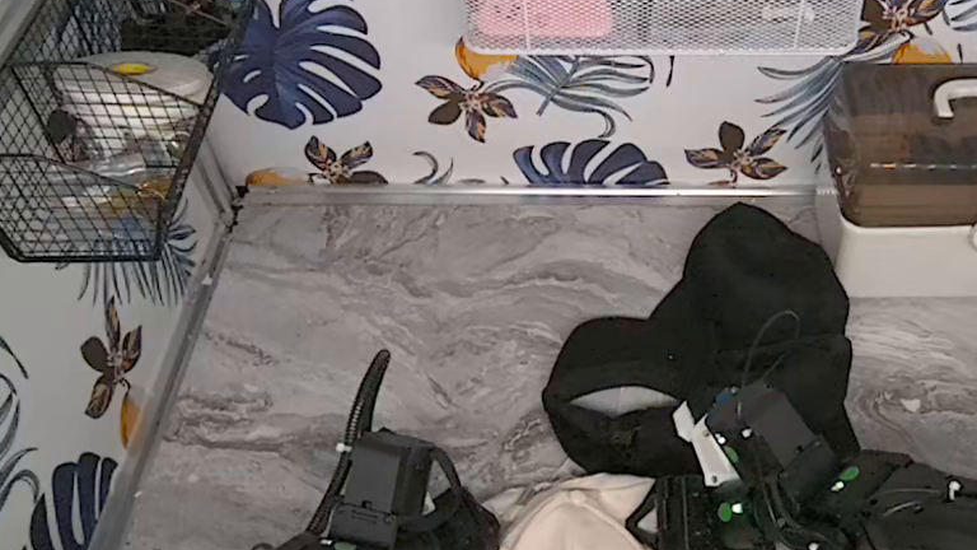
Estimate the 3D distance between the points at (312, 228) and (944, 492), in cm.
87.8
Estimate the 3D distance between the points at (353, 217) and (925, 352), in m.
0.722
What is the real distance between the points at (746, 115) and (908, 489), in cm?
65.8
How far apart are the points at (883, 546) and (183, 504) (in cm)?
71.8
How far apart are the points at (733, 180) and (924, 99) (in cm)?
31.9
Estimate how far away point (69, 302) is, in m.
0.958
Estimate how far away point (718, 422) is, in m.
0.728
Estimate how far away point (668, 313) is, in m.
1.107
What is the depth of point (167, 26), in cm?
92.3
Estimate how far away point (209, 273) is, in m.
1.215
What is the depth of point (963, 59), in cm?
111.2
